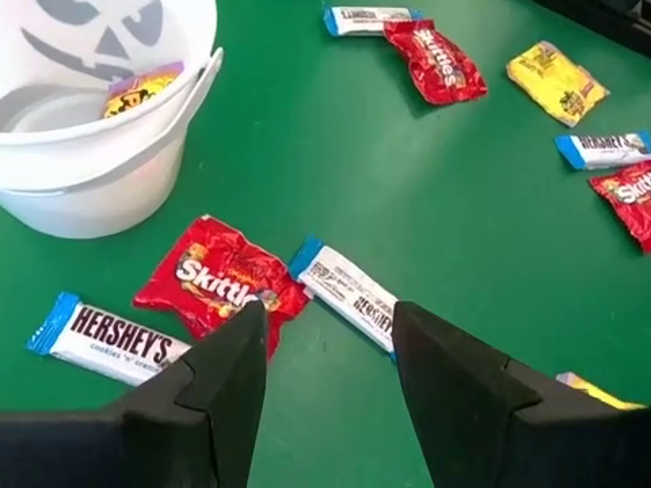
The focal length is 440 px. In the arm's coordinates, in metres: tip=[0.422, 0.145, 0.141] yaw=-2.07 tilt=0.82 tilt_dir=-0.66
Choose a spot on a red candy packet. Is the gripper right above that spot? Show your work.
Red candy packet: at (216, 273)
Where the gripper would land: (272, 400)
Gap right in the image ~ -0.035 m
Gap up in the image ~ 0.069 m
Image right, in the arm's axes = (cos(yaw), sin(yaw)) = (cos(-2.07), sin(-2.07)) = (-0.479, -0.878)
Image up, in the arm's axes = (-sin(yaw), cos(yaw)) = (0.878, -0.479)
Move = gap right * image right + gap up * image up = -0.035 * (-0.479, -0.878) + 0.069 * (0.878, -0.479) = (0.077, -0.002) m
New position = tip + move = (0.422, 0.145) + (0.077, -0.002) = (0.499, 0.143) m
Length of the move = sqrt(0.077**2 + (-0.002)**2) = 0.077 m
Lined up (within 0.02 m)? 0.077 >= 0.02, so no
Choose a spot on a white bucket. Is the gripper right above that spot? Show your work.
White bucket: at (80, 178)
Where the gripper would land: (272, 400)
Gap right in the image ~ -0.087 m
Gap up in the image ~ 0.070 m
Image right, in the arm's axes = (cos(yaw), sin(yaw)) = (cos(-2.07), sin(-2.07)) = (-0.479, -0.878)
Image up, in the arm's axes = (-sin(yaw), cos(yaw)) = (0.878, -0.479)
Move = gap right * image right + gap up * image up = -0.087 * (-0.479, -0.878) + 0.070 * (0.878, -0.479) = (0.103, 0.043) m
New position = tip + move = (0.422, 0.145) + (0.103, 0.043) = (0.525, 0.188) m
Length of the move = sqrt(0.103**2 + 0.043**2) = 0.112 m
Lined up (within 0.02 m)? 0.112 >= 0.02, so no
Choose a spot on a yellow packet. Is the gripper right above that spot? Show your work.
Yellow packet: at (556, 82)
Where the gripper would land: (272, 400)
Gap right in the image ~ 0.246 m
Gap up in the image ~ 0.270 m
Image right, in the arm's axes = (cos(yaw), sin(yaw)) = (cos(-2.07), sin(-2.07)) = (-0.479, -0.878)
Image up, in the arm's axes = (-sin(yaw), cos(yaw)) = (0.878, -0.479)
Move = gap right * image right + gap up * image up = 0.246 * (-0.479, -0.878) + 0.270 * (0.878, -0.479) = (0.119, -0.345) m
New position = tip + move = (0.422, 0.145) + (0.119, -0.345) = (0.541, -0.200) m
Length of the move = sqrt(0.119**2 + (-0.345)**2) = 0.365 m
Lined up (within 0.02 m)? 0.365 >= 0.02, so no
